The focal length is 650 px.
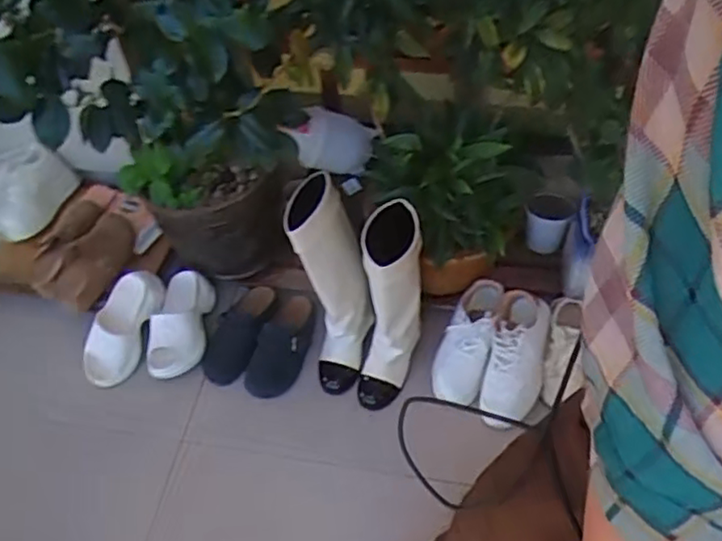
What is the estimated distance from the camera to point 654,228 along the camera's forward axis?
21.2 centimetres

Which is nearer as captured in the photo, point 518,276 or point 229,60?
point 229,60

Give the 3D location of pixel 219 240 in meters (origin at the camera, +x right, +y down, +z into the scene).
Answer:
(-0.294, -0.063, 1.345)

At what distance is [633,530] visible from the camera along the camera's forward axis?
0.869 feet

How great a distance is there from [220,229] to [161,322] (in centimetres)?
22.9

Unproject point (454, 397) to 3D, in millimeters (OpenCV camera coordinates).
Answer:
(188, 256, 1304)

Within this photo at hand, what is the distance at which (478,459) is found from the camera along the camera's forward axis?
1.24 meters

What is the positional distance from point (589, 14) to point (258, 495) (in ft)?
3.31

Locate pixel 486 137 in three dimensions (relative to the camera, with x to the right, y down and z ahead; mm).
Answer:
(224, -237, 1158)

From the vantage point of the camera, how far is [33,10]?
95.8 cm

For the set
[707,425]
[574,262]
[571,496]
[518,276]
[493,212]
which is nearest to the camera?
[707,425]

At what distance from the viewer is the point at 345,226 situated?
1160 mm

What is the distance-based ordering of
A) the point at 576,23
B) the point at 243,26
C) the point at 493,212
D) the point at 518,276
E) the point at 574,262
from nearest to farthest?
the point at 243,26 < the point at 576,23 < the point at 493,212 < the point at 574,262 < the point at 518,276

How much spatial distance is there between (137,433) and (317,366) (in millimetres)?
393

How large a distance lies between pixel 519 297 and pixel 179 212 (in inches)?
27.30

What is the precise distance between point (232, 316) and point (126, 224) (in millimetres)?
335

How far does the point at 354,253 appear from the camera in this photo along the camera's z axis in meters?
1.19

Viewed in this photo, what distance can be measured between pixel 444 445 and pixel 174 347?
58.6cm

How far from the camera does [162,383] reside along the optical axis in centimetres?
135.5

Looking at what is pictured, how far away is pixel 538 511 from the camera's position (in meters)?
0.52

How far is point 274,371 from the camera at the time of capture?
1323 millimetres

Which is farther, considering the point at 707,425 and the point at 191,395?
the point at 191,395

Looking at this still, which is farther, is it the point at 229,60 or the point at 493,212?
the point at 493,212
